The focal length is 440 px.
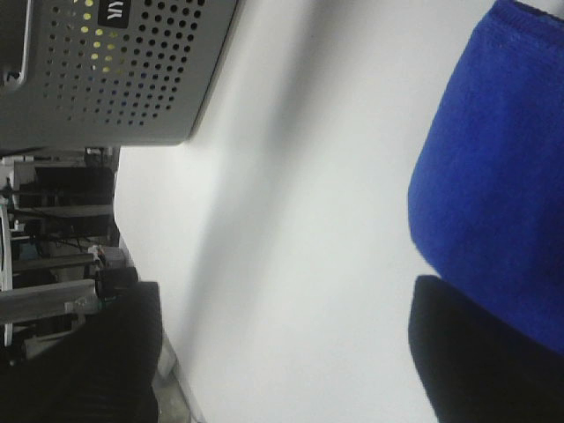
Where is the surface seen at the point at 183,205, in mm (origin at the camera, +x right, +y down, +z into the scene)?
(-105, 10, 468)

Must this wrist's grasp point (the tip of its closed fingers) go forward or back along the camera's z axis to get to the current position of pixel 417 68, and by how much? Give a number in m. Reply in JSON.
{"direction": "forward", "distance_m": 0.109}

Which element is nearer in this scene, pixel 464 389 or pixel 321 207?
pixel 464 389

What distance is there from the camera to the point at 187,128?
430 millimetres

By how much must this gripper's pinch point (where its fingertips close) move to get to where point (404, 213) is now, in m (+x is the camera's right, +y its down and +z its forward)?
(0.066, -0.022, 0.119)

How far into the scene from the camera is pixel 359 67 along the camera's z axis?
0.867ft

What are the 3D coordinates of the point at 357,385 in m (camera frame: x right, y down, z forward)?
(0.046, 0.116, 0.272)

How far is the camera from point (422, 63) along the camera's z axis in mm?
227

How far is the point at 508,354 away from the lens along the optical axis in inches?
3.13

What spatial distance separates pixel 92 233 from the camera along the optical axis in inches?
112.12

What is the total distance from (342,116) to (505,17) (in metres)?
0.13

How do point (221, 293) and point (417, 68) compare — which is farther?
point (221, 293)

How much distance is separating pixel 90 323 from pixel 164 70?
1.023 feet

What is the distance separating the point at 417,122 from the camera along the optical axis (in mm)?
231

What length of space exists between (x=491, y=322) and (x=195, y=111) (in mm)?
367

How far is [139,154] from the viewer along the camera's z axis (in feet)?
1.86

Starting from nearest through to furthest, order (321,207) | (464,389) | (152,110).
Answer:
(464,389) → (321,207) → (152,110)

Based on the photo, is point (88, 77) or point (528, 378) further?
point (88, 77)

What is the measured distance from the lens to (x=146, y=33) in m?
0.34

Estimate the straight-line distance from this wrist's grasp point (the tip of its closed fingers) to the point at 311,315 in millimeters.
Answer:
195

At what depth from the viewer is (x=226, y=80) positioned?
1.272 ft

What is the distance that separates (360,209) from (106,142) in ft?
0.82

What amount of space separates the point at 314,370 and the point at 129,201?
39.9 centimetres

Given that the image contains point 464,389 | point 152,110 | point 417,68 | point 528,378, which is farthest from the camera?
point 152,110

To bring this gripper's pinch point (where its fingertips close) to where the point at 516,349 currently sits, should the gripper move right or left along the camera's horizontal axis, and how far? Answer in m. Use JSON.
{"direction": "right", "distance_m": 0.043}

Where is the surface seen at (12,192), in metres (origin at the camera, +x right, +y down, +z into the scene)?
(-1.581, -0.022, 2.614)

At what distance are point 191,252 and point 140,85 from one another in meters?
0.18
